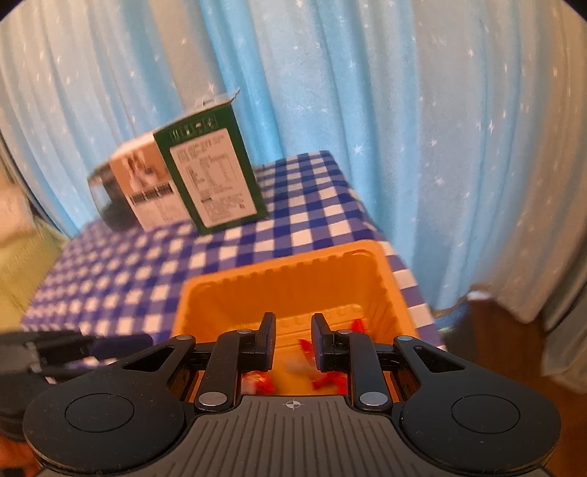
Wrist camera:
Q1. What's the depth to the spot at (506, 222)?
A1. The distance from the camera to the spot at (506, 222) is 71.8 cm.

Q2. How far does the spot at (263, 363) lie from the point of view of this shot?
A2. The picture puts the spot at (263, 363) at a depth of 8.8 cm.

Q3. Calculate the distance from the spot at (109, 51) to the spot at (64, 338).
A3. Measured point to point, the spot at (109, 51) and the spot at (64, 338) are 81.2 cm apart.

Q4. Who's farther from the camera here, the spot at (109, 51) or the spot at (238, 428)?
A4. As for the spot at (109, 51) and the spot at (238, 428), the farther away is the spot at (109, 51).

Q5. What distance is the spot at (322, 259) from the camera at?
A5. From the viewpoint of this photo, the spot at (322, 259) is 27.0 cm away.

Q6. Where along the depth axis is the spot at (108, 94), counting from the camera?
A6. The z-distance from the camera to the spot at (108, 94) is 60.4 cm.

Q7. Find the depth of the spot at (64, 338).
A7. The camera's distance to the spot at (64, 338) comes out to 14.5 cm.

